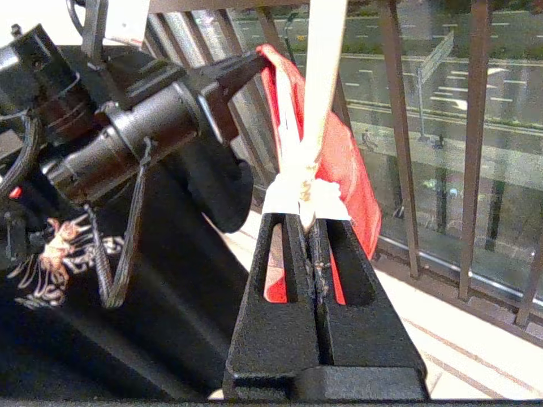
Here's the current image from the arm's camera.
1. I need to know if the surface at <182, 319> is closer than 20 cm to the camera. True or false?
False
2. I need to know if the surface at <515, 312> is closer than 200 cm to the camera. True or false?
True
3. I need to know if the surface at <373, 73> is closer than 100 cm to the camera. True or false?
True
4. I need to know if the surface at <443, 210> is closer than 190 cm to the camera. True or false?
True
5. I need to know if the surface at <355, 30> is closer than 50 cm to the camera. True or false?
False
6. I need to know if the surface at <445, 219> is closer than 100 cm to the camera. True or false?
True
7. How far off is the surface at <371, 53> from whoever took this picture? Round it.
64 cm or so.
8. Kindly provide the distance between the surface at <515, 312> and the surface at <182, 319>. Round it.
I get 72 cm.
